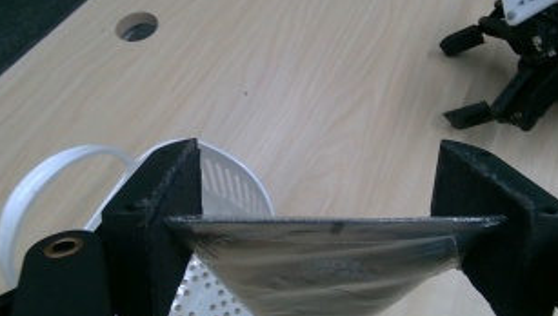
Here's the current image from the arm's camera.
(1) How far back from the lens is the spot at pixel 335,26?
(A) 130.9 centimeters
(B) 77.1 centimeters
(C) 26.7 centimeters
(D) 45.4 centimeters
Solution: (D)
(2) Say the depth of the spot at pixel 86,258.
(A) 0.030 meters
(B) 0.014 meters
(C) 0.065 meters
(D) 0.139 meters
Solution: (C)
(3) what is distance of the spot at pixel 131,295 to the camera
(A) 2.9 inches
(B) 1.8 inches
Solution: (A)
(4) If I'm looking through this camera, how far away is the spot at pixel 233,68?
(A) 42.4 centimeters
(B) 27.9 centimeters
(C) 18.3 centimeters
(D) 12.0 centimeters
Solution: (A)
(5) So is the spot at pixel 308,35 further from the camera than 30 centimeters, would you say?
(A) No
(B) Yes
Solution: (B)
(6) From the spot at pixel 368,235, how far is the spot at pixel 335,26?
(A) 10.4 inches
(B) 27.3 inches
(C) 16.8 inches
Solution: (C)
